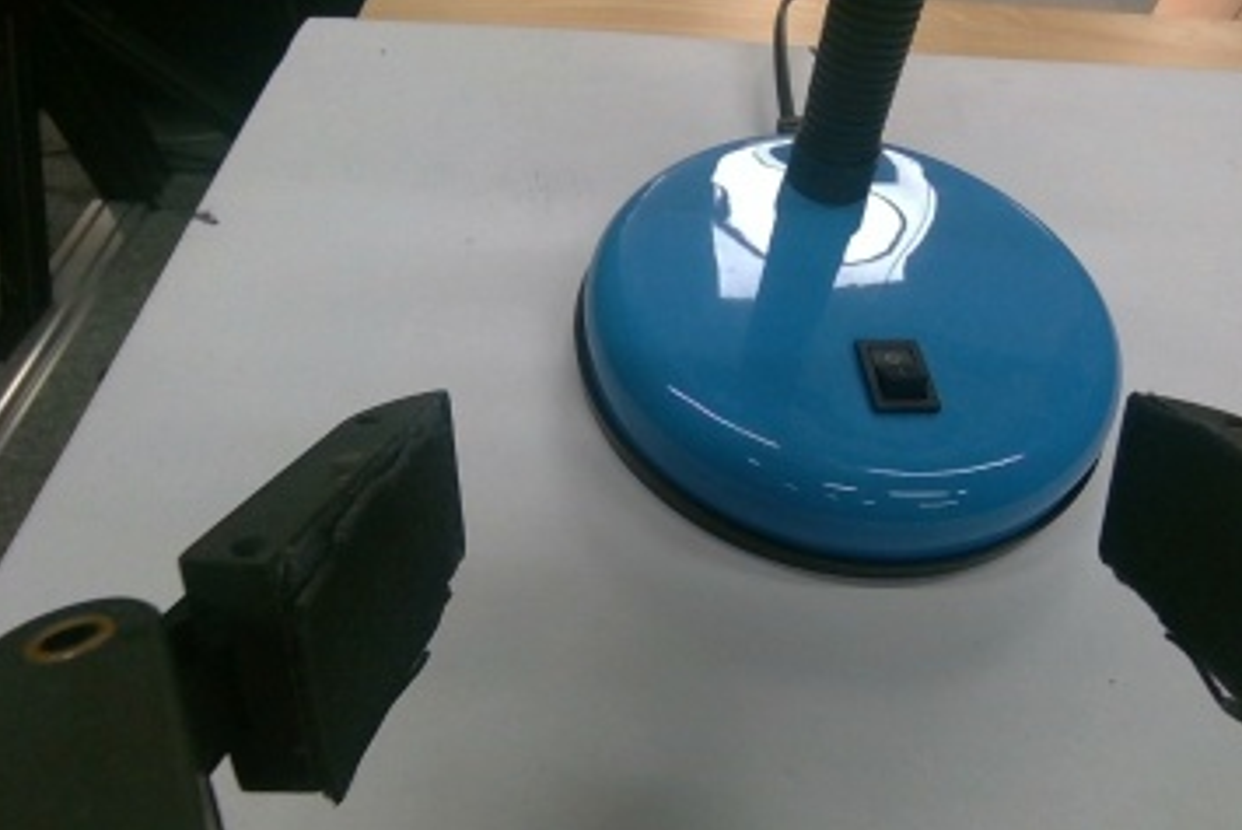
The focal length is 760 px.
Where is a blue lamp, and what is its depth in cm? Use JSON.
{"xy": [844, 330], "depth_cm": 18.3}
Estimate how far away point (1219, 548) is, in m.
0.082
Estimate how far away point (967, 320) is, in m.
0.189
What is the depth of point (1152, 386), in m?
0.217
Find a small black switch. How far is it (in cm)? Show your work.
Location: (897, 372)
Endpoints: (865, 376), (928, 376)
Size in the image = 928 - 865 = 63 px
Actual size: about 1.5 cm
Distance = focal length * actual size / size in the image = 760 * 1.5 / 63 = 18.1 cm
